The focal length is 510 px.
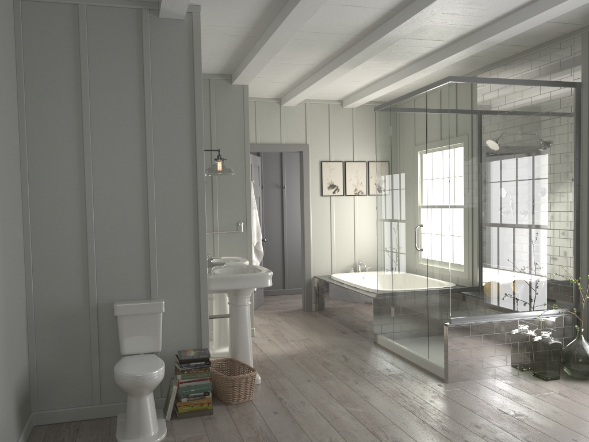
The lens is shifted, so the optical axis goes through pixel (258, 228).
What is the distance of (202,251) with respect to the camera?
3.54 meters

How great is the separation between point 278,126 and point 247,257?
1990 mm

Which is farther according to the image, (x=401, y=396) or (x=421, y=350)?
(x=421, y=350)

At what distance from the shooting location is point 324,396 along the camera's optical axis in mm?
3715

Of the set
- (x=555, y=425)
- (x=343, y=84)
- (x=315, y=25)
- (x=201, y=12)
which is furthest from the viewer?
(x=343, y=84)

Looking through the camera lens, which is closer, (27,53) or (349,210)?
(27,53)

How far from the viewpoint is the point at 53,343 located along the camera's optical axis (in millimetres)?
3337

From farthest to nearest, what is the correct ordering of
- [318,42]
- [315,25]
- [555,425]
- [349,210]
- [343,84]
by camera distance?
[349,210] → [343,84] → [318,42] → [315,25] → [555,425]

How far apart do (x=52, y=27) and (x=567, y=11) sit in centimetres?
345

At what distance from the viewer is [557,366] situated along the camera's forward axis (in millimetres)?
3952

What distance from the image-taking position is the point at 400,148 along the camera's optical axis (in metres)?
4.61

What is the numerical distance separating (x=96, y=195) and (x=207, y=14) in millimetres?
1520

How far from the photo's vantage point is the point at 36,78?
3.25 m

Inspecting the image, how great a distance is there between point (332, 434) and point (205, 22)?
118 inches

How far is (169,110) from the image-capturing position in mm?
3465

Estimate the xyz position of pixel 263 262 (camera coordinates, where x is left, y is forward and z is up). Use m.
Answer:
(-0.07, 7.90, -0.52)

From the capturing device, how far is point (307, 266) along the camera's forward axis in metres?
6.69

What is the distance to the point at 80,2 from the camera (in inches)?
129

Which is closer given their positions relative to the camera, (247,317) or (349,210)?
(247,317)

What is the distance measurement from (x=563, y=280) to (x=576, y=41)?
1.96 m

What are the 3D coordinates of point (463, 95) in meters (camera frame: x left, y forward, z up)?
(-1.58, 3.92, 1.03)

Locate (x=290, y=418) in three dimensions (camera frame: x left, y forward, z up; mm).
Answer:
(-208, 3347, -1248)

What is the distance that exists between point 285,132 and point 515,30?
10.4 ft
